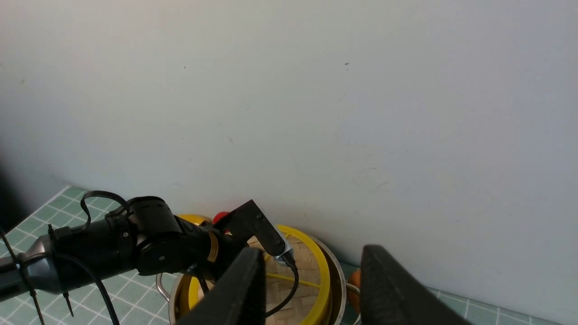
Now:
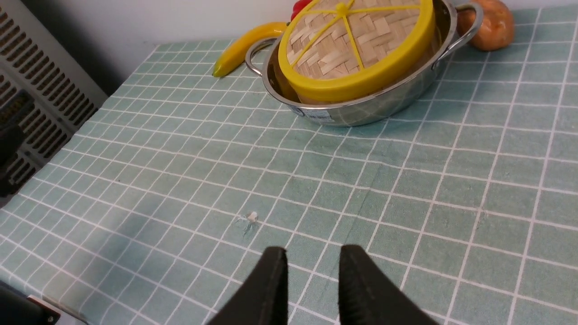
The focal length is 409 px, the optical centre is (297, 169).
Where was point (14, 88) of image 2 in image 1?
out of view
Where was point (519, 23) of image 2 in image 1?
hidden
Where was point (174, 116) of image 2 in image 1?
hidden
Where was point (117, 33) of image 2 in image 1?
[23, 166]
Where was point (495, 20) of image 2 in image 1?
hidden
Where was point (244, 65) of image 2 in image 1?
hidden
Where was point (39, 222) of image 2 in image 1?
out of view
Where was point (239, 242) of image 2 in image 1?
out of view
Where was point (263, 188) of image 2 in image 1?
out of view
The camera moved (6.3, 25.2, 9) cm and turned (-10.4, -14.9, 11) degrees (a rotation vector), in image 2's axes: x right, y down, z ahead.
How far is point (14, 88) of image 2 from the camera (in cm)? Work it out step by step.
Same point in image 1: out of view, so can't triangulate
Depth ≈ 93.7 cm
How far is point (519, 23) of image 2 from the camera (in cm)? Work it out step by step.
Same point in image 1: hidden, so can't triangulate
Depth ≈ 58.5 cm
